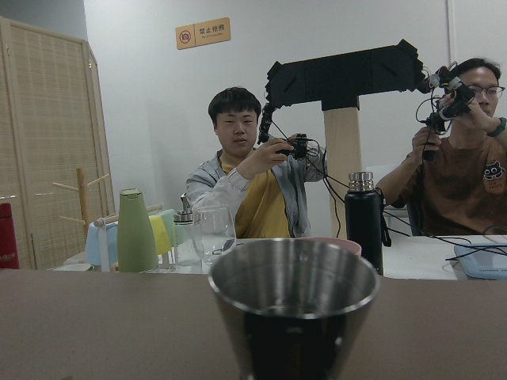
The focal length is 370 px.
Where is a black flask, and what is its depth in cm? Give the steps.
Location: (363, 217)
Edge pixels: (346, 224), (380, 222)
Size in pixels = sqrt((380 - 346)**2 + (224 - 222)**2) = 34 px
Physical size ~ 6.7 cm
Depth = focal length * physical size / size in pixels = 370 * 6.7 / 34 = 72.9 cm
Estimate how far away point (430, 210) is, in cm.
142.0
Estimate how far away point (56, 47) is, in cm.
171.8
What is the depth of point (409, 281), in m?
0.461
